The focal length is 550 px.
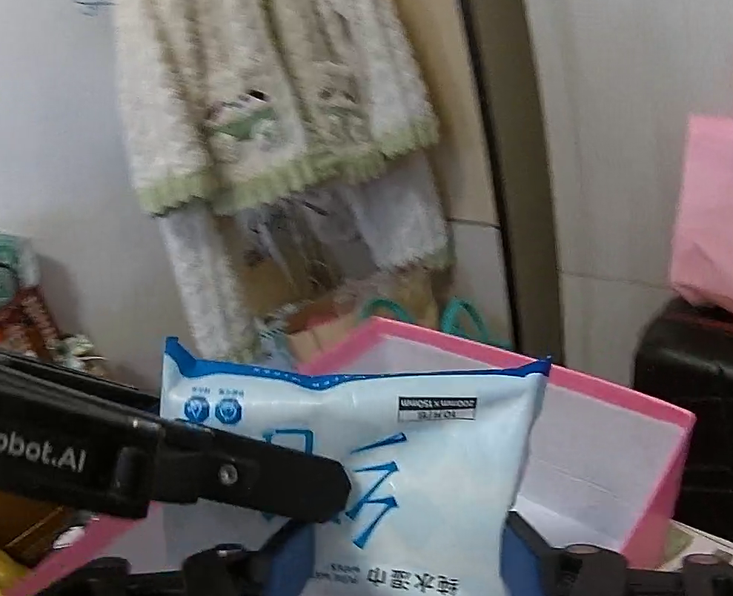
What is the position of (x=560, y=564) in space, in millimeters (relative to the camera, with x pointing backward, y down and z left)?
(-91, 49, -37)

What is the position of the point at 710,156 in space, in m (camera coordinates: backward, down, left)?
(-0.635, -0.215, -0.458)

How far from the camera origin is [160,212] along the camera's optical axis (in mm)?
840

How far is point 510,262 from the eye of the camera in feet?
2.54

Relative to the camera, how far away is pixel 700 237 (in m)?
0.65

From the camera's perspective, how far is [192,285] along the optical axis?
962mm

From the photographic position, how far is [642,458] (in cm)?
23.9

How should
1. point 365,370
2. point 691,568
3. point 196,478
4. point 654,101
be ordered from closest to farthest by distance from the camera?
point 691,568 < point 196,478 < point 365,370 < point 654,101

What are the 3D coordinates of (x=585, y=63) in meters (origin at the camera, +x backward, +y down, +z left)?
(-0.766, -0.383, -0.330)

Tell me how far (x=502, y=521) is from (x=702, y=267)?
26.49 inches

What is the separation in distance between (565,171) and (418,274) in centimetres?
42.8

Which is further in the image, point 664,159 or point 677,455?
point 664,159

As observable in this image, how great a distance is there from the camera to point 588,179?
0.85 metres

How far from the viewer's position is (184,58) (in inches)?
31.18

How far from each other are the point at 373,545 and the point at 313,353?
3.221 feet

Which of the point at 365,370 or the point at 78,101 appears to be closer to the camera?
the point at 365,370

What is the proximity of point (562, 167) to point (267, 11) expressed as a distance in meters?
0.57

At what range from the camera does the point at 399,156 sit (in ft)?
3.67

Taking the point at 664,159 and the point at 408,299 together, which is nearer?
the point at 664,159

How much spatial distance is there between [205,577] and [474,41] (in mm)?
692

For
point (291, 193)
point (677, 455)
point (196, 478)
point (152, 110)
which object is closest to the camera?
point (196, 478)

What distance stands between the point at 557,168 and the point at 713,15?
0.38 meters

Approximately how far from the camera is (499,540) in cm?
12.3
